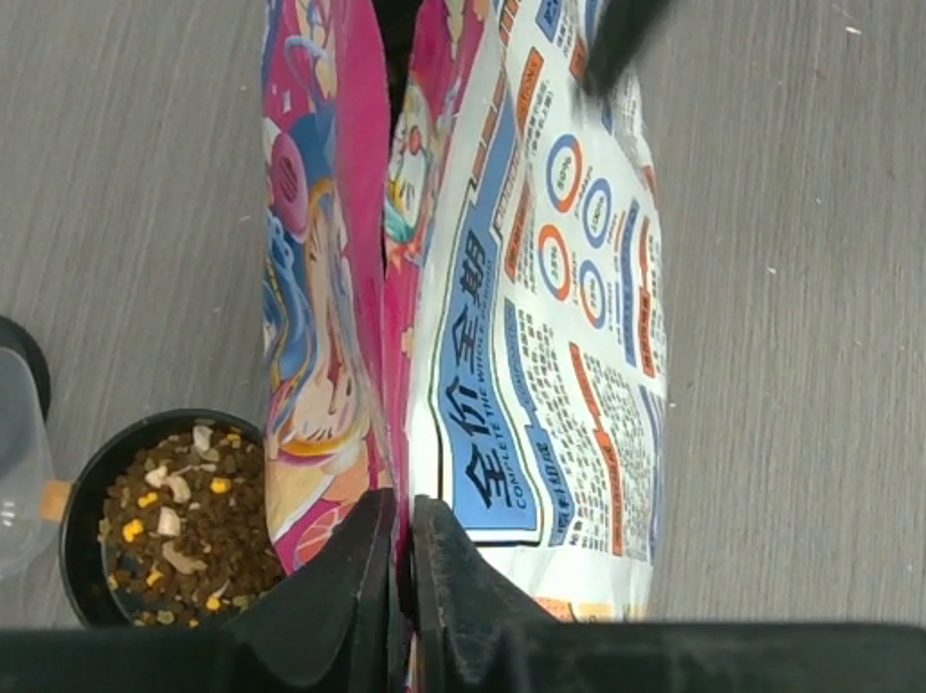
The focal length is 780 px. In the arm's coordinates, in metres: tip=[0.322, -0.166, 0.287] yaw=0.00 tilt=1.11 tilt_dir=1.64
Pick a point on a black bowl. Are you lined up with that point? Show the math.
Black bowl: pixel (81, 569)
Where the gripper would land, going straight down: (481, 565)
Gap right in the image: about -0.202 m
Gap up in the image: about -0.002 m
Image right, in the arm's axes = (cos(yaw), sin(yaw)) = (cos(0.00), sin(0.00)) = (1.000, 0.000)
Image up, in the arm's axes = (-sin(yaw), cos(yaw)) = (0.000, 1.000)
Move = gap right * image right + gap up * image up = -0.202 * (1.000, 0.000) + (-0.002) * (0.000, 1.000) = (-0.202, -0.002) m
Target = tip + move = (0.322, -0.166) + (-0.202, -0.002) = (0.120, -0.168) m
Distance to move = sqrt((-0.202)^2 + (-0.002)^2) = 0.202 m
Lined up (within 0.02 m)? 0.202 >= 0.02, so no
